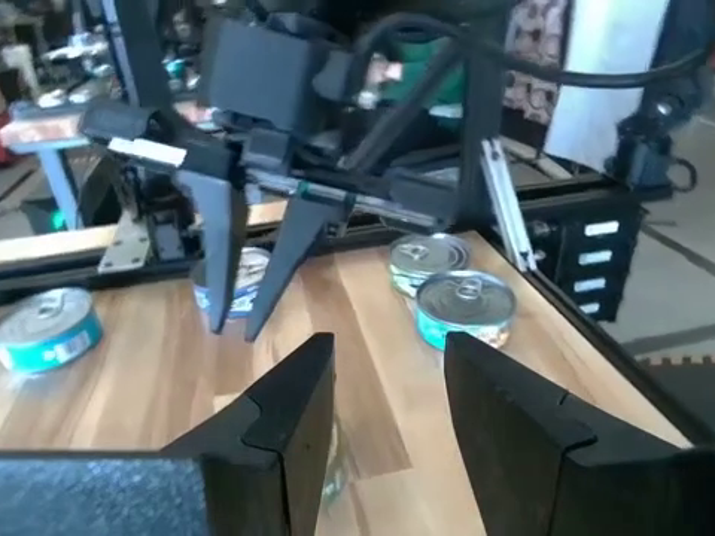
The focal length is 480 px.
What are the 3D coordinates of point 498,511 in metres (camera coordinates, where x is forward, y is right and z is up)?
(0.079, 0.023, -0.040)

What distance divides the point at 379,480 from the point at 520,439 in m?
0.263

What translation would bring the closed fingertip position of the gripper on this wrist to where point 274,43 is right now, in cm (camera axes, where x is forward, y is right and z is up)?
(7.7, -4.1, 10.7)

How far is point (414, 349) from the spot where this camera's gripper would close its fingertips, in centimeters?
31.4

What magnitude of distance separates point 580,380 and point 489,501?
1.085 ft

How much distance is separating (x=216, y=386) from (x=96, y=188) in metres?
1.564

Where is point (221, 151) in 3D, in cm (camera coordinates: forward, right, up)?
(22.3, -6.3, 5.4)

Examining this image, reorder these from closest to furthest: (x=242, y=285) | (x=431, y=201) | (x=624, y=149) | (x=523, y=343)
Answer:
(x=431, y=201)
(x=523, y=343)
(x=242, y=285)
(x=624, y=149)

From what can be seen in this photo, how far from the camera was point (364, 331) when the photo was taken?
442mm

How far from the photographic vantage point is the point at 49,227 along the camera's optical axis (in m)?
1.998

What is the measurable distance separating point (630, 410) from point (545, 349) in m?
0.080

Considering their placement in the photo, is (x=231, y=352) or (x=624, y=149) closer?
(x=231, y=352)

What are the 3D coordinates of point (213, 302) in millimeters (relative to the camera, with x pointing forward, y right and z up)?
(233, -70, -17)

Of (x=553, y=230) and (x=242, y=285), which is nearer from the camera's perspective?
(x=242, y=285)

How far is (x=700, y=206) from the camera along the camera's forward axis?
252.8cm

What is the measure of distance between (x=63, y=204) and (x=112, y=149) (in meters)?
1.521

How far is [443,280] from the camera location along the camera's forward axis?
451 millimetres

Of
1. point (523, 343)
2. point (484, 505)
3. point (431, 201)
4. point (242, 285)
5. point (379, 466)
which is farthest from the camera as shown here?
point (242, 285)

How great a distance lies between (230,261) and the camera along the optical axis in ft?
0.762

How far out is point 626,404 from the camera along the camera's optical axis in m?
0.350

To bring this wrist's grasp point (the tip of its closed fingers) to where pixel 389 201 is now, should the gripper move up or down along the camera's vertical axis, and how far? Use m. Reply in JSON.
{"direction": "up", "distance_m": 0.051}

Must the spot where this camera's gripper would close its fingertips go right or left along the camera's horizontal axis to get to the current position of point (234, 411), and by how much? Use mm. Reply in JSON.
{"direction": "left", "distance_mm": 26}

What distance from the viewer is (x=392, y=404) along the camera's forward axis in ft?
1.192

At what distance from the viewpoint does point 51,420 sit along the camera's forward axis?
367mm

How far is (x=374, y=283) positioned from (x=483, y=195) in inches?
7.06

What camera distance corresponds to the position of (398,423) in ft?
1.139

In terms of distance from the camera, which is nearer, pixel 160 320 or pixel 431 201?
pixel 431 201
